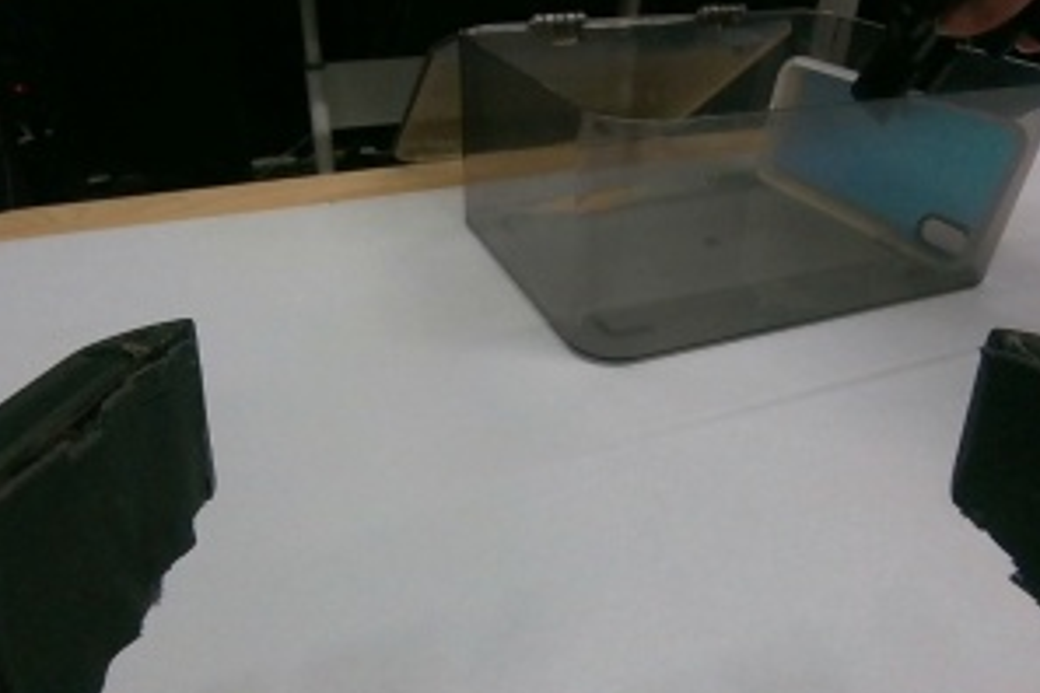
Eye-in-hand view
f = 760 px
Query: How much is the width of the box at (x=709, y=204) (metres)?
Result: Probably around 0.252 metres.
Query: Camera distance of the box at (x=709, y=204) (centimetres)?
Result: 27.5 centimetres.
